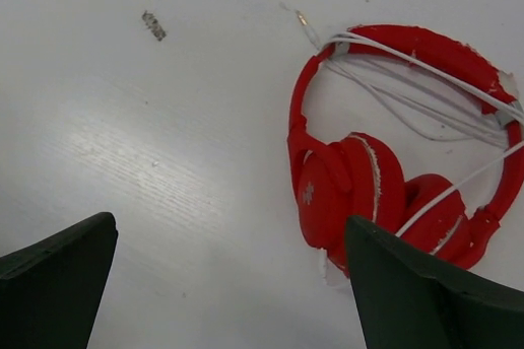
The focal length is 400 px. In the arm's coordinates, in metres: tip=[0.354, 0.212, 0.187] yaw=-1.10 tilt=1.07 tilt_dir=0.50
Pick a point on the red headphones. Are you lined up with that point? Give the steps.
Red headphones: pixel (343, 179)
Spot straight below the gripper: (247, 237)
Offset right in the image ≈ 0.062 m
Offset up in the image ≈ 0.034 m
Image right, in the arm's axes = (cos(yaw), sin(yaw)) = (cos(-1.10), sin(-1.10)) = (0.454, -0.891)
Image up, in the arm's axes = (-sin(yaw), cos(yaw)) = (0.891, 0.454)
Move = offset right × image right + offset up × image up = 0.062 × (0.454, -0.891) + 0.034 × (0.891, 0.454) = (0.058, -0.040) m
Goal = tip + move = (0.354, 0.212) + (0.058, -0.040) = (0.412, 0.172) m
Distance to move = √(0.058² + (-0.040)²) = 0.070 m
Lined up (within 0.02 m)? 0.070 ≥ 0.02, so no
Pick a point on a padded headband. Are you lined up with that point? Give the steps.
Padded headband: pixel (448, 55)
Spot straight below the gripper: (247, 237)
Offset right in the image ≈ 0.155 m
Offset up in the image ≈ 0.138 m
Image right, in the arm's axes = (cos(yaw), sin(yaw)) = (cos(-1.10), sin(-1.10)) = (0.454, -0.891)
Image up, in the arm's axes = (-sin(yaw), cos(yaw)) = (0.891, 0.454)
Move = offset right × image right + offset up × image up = 0.155 × (0.454, -0.891) + 0.138 × (0.891, 0.454) = (0.193, -0.075) m
Goal = tip + move = (0.354, 0.212) + (0.193, -0.075) = (0.547, 0.137) m
Distance to move = √(0.193² + (-0.075)²) = 0.207 m
Lined up (within 0.02 m)? 0.207 ≥ 0.02, so no
